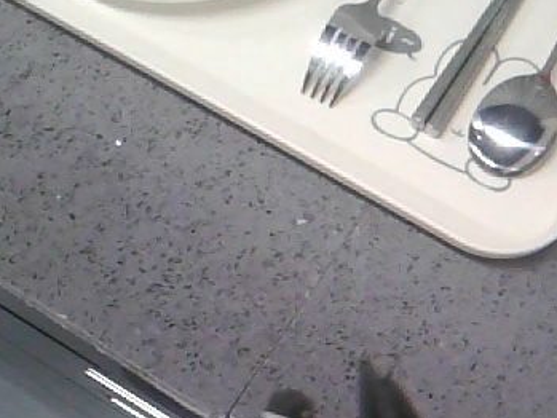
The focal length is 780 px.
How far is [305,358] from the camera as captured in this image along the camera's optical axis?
0.301 m

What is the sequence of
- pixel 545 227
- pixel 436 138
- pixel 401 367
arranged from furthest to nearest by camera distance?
pixel 436 138 → pixel 545 227 → pixel 401 367

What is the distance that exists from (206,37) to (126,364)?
0.157 meters

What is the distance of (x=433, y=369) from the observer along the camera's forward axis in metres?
0.298

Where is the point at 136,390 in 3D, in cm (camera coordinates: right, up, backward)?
(-5.7, -7.4, -32.2)

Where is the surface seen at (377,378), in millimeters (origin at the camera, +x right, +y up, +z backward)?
(37, -64, -293)

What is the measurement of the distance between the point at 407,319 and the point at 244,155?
0.101m

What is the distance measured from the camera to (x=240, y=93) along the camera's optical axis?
0.356m

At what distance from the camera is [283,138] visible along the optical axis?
0.337m

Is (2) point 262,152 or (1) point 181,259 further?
(2) point 262,152

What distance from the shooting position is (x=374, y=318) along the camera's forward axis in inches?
12.13

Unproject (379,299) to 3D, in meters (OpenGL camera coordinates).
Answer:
(0.040, -0.036, -0.312)

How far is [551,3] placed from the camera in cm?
37.9

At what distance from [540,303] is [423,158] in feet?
0.260

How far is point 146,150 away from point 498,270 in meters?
0.158

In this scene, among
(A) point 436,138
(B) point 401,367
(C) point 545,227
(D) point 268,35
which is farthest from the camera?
(D) point 268,35

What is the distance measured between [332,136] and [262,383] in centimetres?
11.3

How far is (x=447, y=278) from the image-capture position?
31.5 centimetres

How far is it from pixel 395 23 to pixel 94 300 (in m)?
0.188

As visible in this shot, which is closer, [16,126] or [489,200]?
[489,200]

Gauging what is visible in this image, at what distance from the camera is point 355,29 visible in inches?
14.01

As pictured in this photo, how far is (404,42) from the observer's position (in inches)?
14.55

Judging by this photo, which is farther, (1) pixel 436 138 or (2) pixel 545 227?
(1) pixel 436 138
